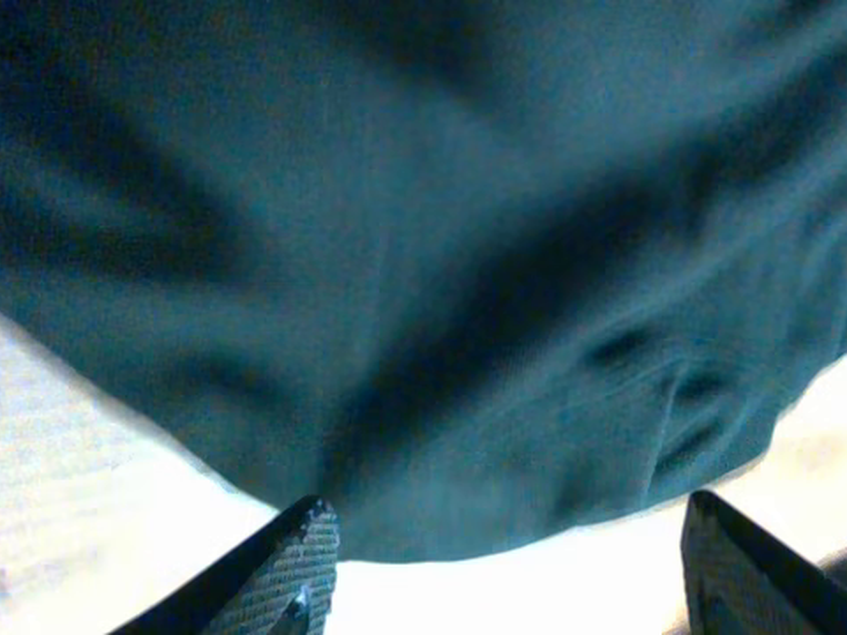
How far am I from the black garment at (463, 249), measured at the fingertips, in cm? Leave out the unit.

7.9

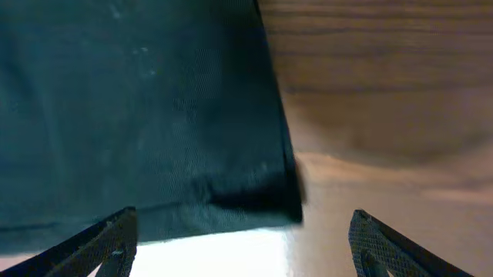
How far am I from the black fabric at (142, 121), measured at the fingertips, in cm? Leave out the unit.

8.1

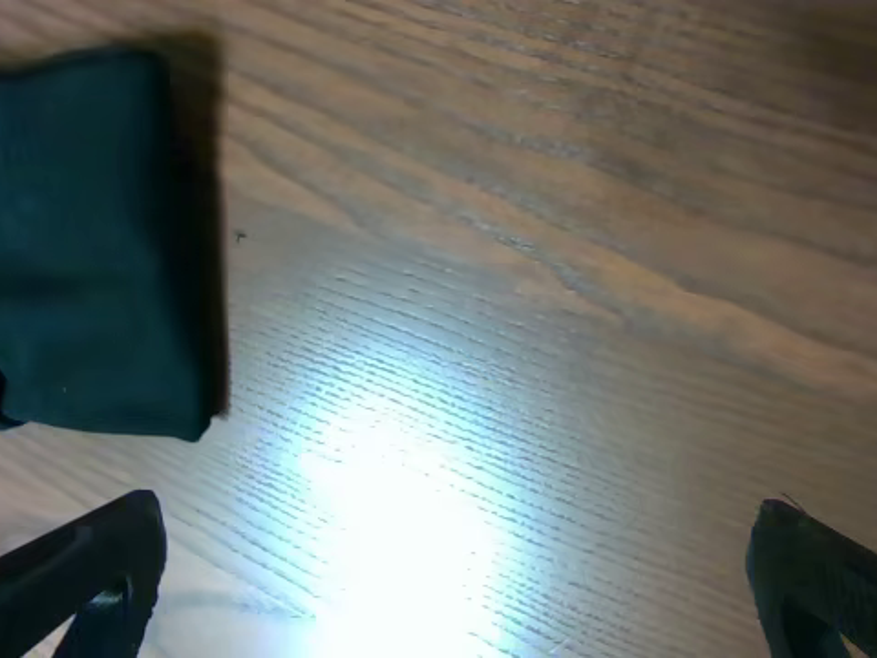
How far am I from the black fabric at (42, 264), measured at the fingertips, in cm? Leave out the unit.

24.8

